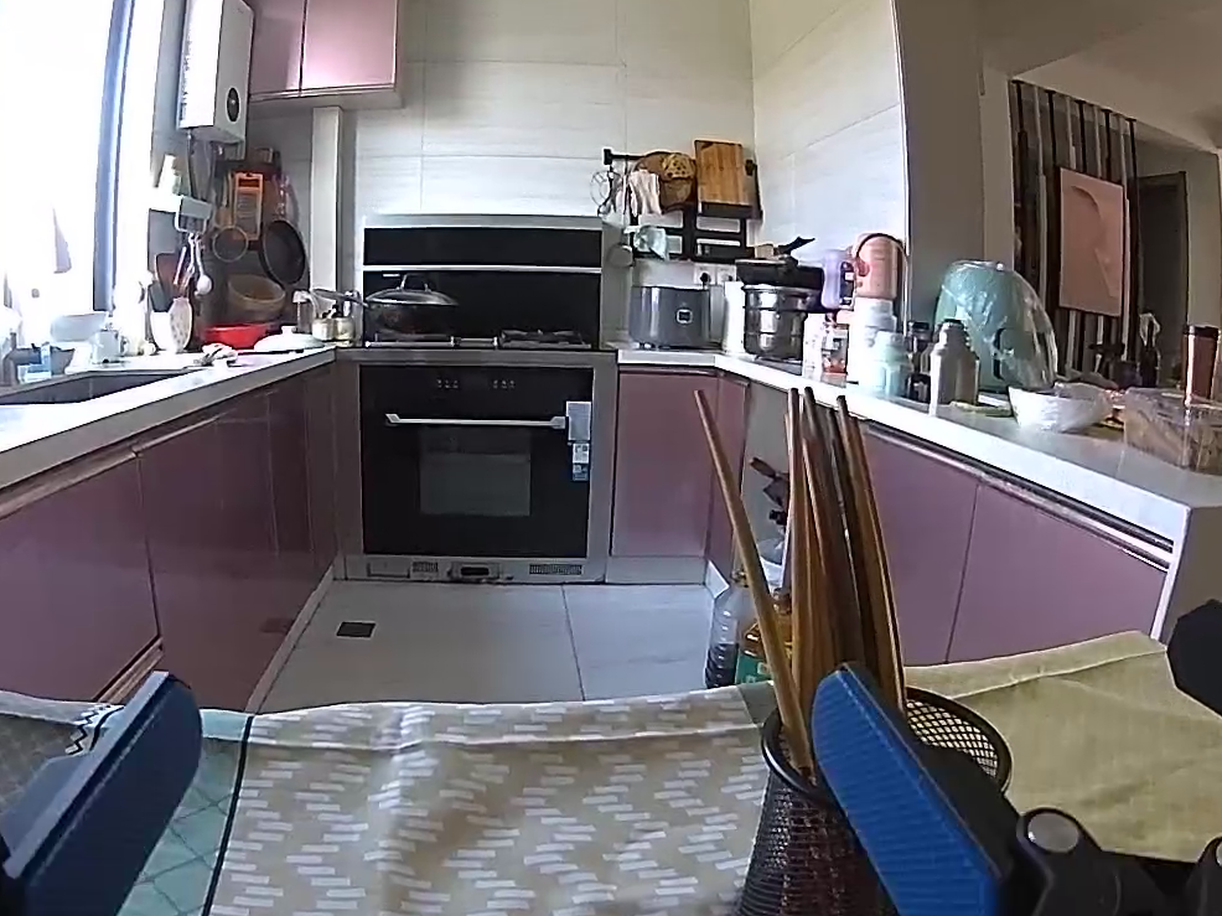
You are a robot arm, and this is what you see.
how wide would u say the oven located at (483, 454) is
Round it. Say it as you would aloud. eighty-three centimetres
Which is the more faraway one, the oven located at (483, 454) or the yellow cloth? the oven
